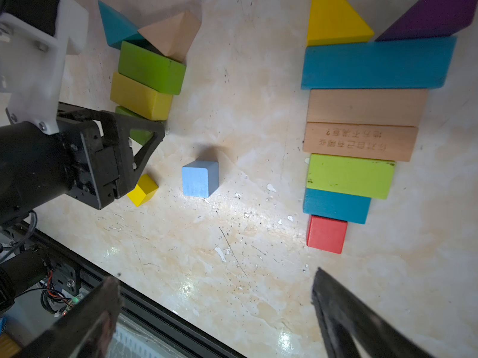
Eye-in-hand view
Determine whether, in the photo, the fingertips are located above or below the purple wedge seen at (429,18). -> below
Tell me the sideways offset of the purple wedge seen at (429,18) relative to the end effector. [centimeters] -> right 12.9 cm
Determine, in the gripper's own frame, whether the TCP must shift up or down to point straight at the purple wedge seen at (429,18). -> up
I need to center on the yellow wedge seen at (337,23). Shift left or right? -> right
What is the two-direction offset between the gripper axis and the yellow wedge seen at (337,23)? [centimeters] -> right 8.2 cm, up 11.2 cm
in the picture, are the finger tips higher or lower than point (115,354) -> higher
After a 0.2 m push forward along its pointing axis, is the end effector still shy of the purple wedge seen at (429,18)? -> nope
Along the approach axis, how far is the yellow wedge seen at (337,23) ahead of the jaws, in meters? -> 0.105 m
